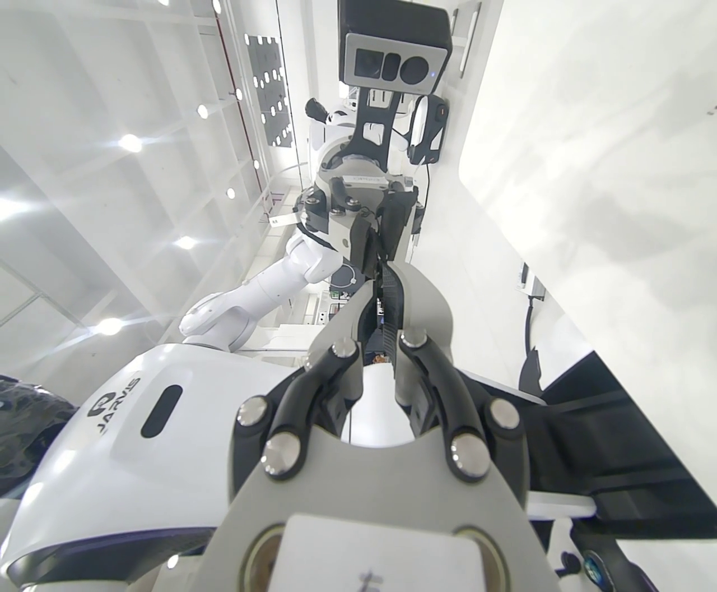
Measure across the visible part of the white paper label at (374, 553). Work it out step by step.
Actual size ≈ 3.5 cm
Edges: (279, 553), (479, 553)
Apparent size = 479 − 279 = 200 px
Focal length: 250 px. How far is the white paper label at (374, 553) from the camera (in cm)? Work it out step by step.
Depth = focal length × actual size ÷ apparent size = 250 × 3.5 ÷ 200 = 4.4 cm
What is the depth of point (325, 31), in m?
5.27
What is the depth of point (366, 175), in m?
0.20
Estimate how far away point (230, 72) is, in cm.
595.1
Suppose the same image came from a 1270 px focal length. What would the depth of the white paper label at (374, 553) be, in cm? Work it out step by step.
Depth = focal length × actual size ÷ apparent size = 1270 × 3.5 ÷ 200 = 22.2 cm
